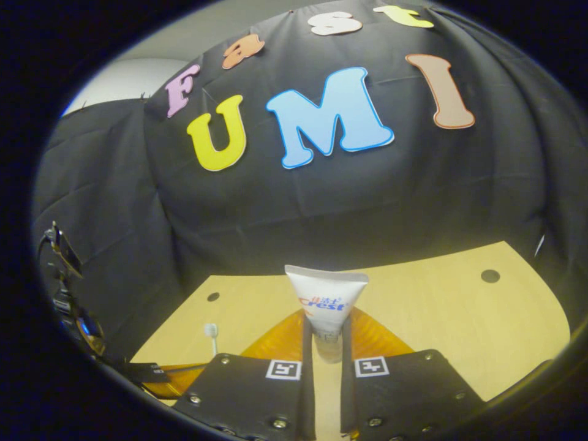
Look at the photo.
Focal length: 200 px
Who is nearer to the camera, the surface at (265,236) or the surface at (329,335)?
Answer: surface at (329,335)
Report the depth value at the surface at (203,234). (Unit: centimeters) Digits only.
Answer: 88.1
How far off is the surface at (411,154) from whoever took this picture (centimeters)? Digits only.
Answer: 45.7
The surface at (437,138) or the surface at (236,214): which one is nearer the camera?
Answer: surface at (437,138)
